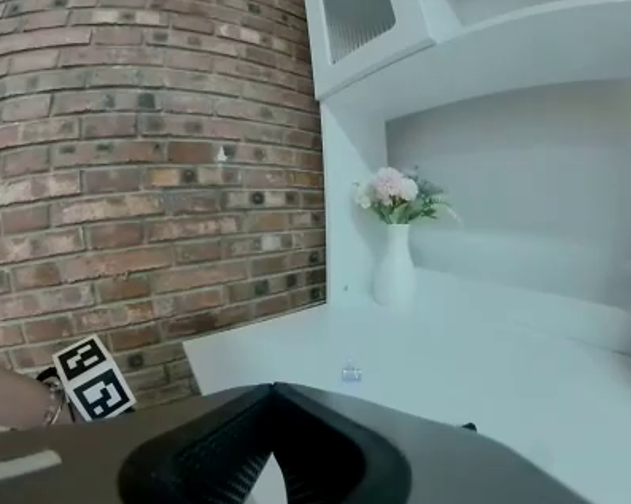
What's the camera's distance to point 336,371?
33.5 cm

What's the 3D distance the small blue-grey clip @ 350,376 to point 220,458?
29.2 cm

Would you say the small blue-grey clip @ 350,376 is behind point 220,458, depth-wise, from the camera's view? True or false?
true

